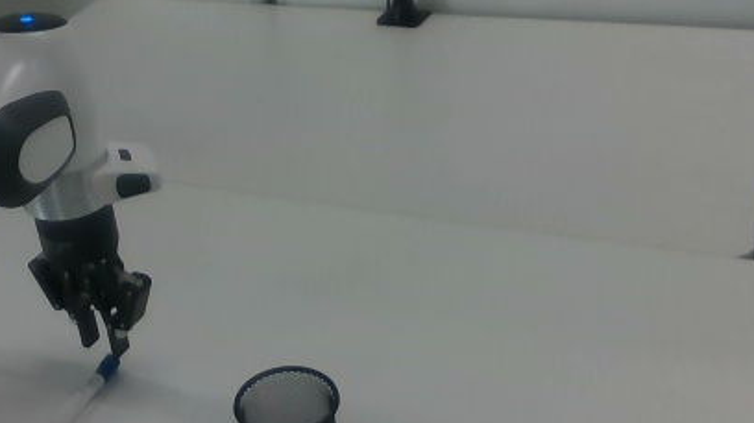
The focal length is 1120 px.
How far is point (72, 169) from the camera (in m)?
0.99
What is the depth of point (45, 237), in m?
1.05
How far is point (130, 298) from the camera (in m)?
1.07
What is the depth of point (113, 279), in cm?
107.1
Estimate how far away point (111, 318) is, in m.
1.10
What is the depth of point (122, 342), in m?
1.12
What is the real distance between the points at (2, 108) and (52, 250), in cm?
19.2
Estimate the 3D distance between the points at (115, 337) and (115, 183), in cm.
18.0
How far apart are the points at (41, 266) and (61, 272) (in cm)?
4.1
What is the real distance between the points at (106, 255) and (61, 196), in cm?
8.4
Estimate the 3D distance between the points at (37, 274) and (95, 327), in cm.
8.3
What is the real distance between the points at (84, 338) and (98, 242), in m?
0.14
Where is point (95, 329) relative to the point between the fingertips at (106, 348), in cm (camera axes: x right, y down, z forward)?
-1.2, -1.9, 0.5
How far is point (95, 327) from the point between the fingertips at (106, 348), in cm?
2.4
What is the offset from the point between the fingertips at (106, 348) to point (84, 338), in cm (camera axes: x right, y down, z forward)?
-2.2, -1.0, -0.6
